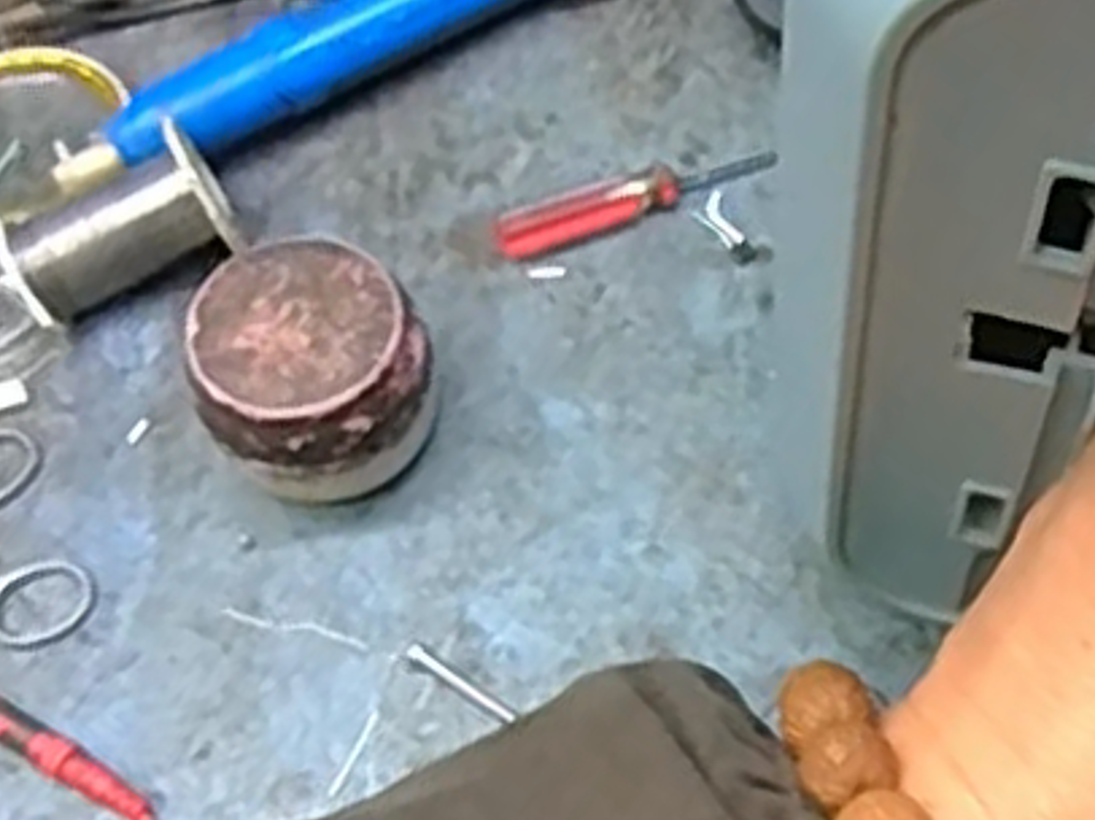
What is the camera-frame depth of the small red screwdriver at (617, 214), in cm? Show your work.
Opposite edges: (493, 248), (775, 154)
Real size across the view ≈ 9.1 cm
Apparent size = sqrt((775 - 493)^2 + (248 - 154)^2) = 297 px
Focal length ≈ 1650 px
Depth = focal length * real size / apparent size = 1650 * 9.1 / 297 = 50.6 cm
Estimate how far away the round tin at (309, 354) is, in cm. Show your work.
Opposite edges: (309, 235), (309, 506)
Real size across the view ≈ 7.4 cm
Apparent size = 506 - 235 = 271 px
Depth = focal length * real size / apparent size = 1650 * 7.4 / 271 = 45.1 cm
